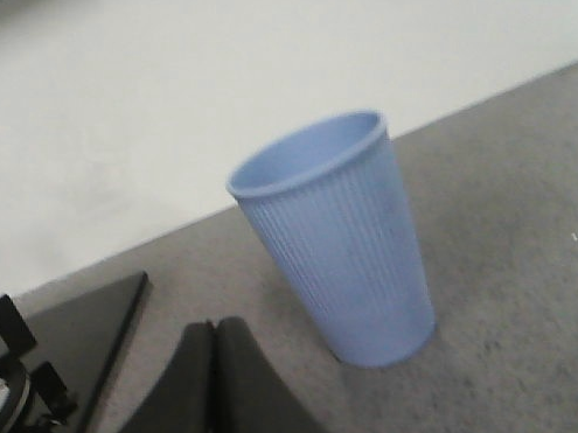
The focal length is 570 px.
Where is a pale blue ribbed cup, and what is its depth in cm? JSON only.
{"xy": [321, 195], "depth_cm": 24.2}
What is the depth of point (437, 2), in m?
0.54
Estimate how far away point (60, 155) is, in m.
0.61
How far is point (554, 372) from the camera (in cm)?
23.5
